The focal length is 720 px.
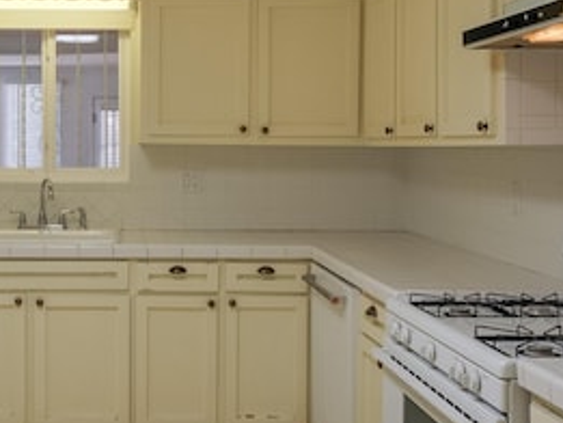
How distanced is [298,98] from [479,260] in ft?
3.72

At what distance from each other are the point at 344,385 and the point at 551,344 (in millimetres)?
1179

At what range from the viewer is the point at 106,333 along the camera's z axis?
10.6ft

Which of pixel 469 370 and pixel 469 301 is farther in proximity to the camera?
pixel 469 301

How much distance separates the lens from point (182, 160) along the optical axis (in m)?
3.84

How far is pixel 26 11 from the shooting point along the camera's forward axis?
3585 mm

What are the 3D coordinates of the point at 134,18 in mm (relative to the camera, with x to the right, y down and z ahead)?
(-770, -1021, 3705)

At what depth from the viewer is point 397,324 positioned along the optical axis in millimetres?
2300

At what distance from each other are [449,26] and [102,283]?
1.77 metres

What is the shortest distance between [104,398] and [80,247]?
70 centimetres

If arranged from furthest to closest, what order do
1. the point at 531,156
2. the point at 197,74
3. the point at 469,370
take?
the point at 197,74 → the point at 531,156 → the point at 469,370

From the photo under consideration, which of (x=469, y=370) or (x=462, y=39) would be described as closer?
(x=469, y=370)

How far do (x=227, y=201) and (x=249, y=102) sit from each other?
0.59m

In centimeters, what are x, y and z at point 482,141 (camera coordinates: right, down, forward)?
(63, -24, 254)

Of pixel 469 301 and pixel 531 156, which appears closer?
pixel 469 301

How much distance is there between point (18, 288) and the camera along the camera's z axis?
10.2ft

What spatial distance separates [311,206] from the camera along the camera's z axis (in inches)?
157

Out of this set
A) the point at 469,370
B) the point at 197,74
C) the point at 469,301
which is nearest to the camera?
the point at 469,370

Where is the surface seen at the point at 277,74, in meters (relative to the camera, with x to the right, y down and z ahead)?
(-0.03, -0.68, 3.61)

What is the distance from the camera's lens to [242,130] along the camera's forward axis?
3599mm

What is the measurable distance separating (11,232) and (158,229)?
77cm

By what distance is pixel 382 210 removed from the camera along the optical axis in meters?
4.07

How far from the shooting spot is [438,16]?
280 centimetres
